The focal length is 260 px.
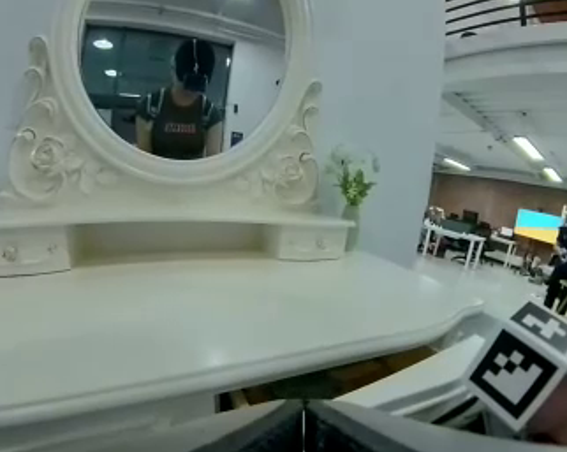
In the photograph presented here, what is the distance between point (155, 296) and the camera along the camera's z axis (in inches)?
13.02

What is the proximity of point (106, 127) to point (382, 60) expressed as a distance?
2.506 feet

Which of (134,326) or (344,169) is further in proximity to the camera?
(344,169)

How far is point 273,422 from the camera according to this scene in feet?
0.251

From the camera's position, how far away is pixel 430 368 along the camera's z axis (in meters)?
0.277

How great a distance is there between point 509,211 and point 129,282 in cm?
540.3

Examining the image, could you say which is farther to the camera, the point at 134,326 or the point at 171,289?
the point at 171,289

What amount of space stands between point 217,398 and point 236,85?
2.007ft

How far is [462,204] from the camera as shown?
4.309 meters

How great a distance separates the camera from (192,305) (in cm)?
31.9

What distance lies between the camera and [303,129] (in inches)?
24.86

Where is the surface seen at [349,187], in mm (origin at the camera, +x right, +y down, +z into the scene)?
(165, -100, 659)

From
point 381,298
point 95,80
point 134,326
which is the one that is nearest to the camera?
point 134,326

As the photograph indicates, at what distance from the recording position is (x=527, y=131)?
9.857 feet

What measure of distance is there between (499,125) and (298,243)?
4436 mm

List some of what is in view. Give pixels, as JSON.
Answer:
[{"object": "oval mirror", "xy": [189, 34]}]

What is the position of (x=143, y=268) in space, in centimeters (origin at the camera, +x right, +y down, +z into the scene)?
(-24.3, 6.8, 42.6)

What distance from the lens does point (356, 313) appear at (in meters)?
0.335
